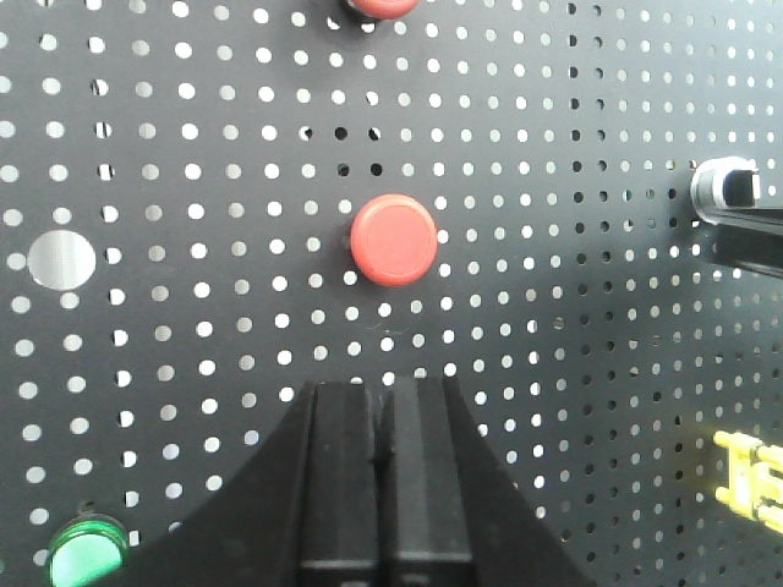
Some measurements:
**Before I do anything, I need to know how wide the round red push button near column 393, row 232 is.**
roughly 1.4 inches

